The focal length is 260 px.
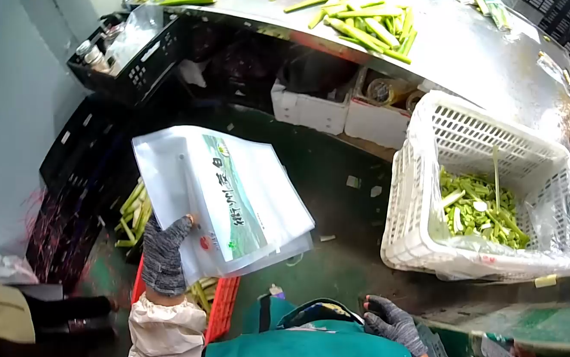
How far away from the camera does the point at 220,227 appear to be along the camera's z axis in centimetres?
32.3

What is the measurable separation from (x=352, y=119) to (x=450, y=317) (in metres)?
0.908

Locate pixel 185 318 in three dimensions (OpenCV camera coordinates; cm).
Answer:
(-13.5, 17.5, 28.6)

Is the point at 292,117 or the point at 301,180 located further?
the point at 301,180

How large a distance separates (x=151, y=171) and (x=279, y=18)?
2.492ft

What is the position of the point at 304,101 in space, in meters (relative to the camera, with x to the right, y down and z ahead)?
(0.079, -0.329, 1.105)

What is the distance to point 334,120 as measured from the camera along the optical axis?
46.54 inches

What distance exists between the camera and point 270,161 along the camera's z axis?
53.1 cm

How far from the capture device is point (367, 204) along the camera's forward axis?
1.365 m

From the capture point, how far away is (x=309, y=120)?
1221mm

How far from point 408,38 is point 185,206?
0.831 meters

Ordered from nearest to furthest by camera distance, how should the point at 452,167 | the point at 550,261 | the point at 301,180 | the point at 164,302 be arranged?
the point at 164,302 < the point at 550,261 < the point at 452,167 < the point at 301,180

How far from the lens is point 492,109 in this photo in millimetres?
626

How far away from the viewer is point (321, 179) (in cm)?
146.0

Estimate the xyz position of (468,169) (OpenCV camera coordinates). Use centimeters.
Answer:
(63.8, -2.9, 76.3)

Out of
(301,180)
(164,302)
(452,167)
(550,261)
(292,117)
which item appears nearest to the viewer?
(164,302)

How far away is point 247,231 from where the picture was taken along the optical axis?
1.153ft

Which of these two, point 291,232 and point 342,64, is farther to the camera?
point 342,64

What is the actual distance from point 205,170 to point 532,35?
1.704 meters

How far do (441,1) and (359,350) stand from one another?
1.394 m

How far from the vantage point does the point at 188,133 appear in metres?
0.343

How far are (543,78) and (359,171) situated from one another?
1111 millimetres

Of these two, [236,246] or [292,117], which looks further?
[292,117]
